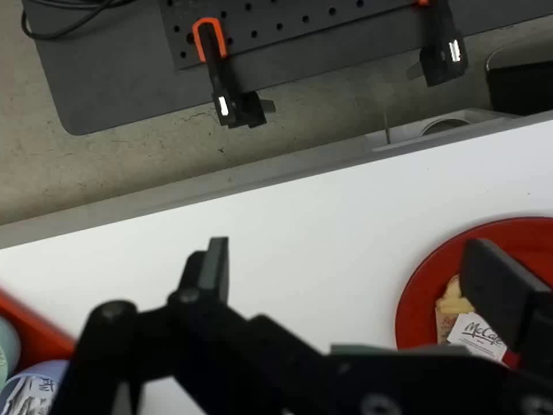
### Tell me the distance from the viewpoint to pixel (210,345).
9.9 centimetres

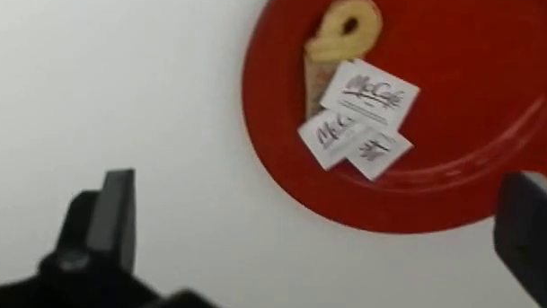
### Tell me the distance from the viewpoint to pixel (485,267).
59.0 centimetres

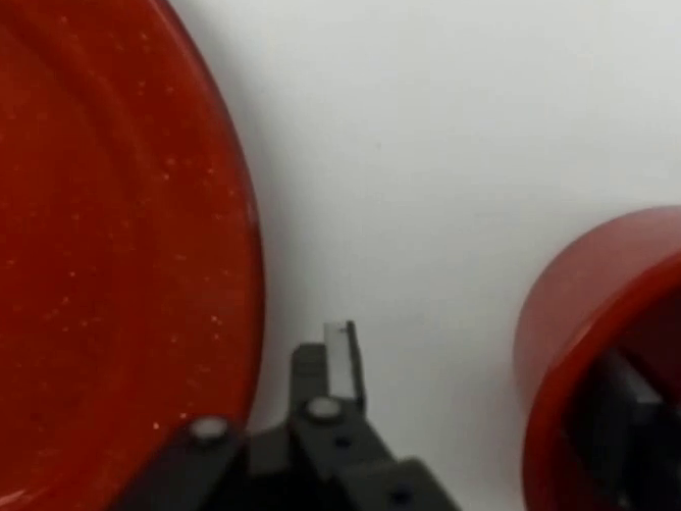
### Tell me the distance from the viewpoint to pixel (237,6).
21.0 centimetres

